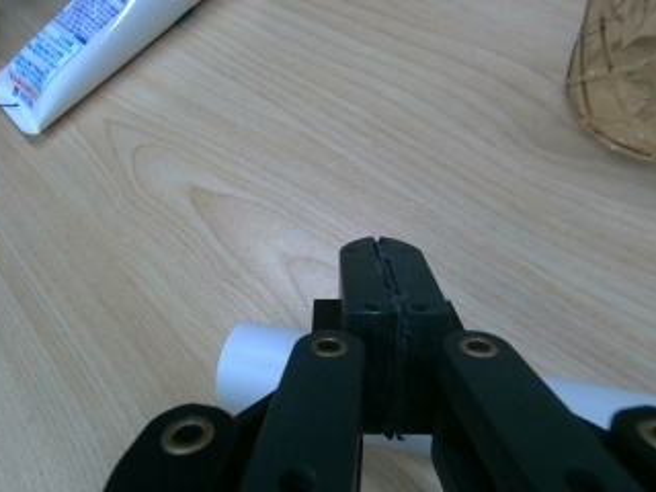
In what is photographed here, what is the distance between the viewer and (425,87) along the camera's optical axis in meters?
0.192

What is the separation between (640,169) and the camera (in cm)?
15.3

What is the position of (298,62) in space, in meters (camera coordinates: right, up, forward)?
(-0.014, 0.089, 0.216)

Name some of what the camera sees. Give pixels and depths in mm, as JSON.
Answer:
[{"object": "white toothpaste tube", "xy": [80, 46], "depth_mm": 224}, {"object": "white cylinder", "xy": [257, 370], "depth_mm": 115}]

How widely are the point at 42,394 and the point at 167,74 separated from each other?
0.160 meters

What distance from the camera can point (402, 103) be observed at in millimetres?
190

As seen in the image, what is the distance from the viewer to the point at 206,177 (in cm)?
18.8

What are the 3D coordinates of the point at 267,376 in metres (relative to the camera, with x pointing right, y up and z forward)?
(-0.015, -0.033, 0.115)

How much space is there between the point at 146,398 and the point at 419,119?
0.145 m

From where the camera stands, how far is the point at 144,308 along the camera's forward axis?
16.1 centimetres

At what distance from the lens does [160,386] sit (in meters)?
0.145

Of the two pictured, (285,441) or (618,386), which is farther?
(618,386)

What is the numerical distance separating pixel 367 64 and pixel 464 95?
0.160 feet

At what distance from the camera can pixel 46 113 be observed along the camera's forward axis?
221mm

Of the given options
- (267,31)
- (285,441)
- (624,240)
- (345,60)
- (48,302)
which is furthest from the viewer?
(267,31)

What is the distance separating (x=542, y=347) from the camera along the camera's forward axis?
129 millimetres

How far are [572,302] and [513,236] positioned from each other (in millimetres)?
28

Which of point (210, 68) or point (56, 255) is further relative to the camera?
point (210, 68)
